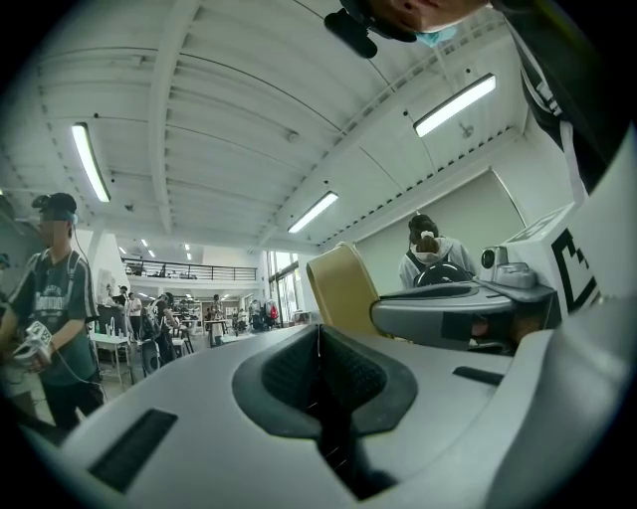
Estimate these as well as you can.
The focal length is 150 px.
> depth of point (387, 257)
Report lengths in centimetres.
343.3
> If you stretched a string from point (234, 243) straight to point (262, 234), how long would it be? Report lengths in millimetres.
687
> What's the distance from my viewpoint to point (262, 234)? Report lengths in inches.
133.9
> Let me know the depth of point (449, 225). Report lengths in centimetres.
249.7
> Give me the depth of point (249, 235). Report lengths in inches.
136.3
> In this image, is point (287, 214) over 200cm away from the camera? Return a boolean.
true
